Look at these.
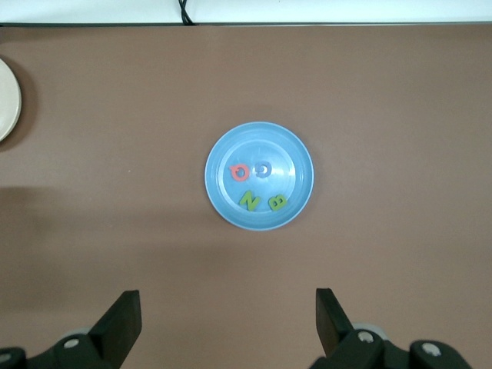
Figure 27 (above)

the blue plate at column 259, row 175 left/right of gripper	right
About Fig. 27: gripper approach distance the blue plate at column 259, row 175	400 mm
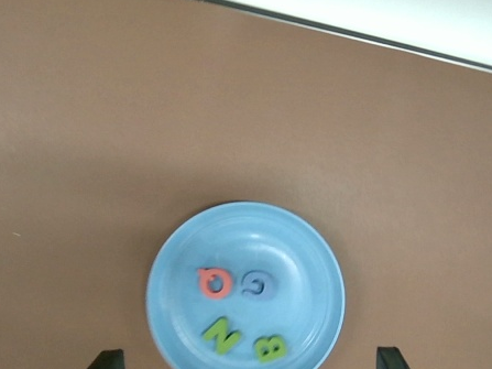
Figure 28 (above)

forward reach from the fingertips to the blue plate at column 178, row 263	272 mm
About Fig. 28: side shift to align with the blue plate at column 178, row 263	90 mm to the left
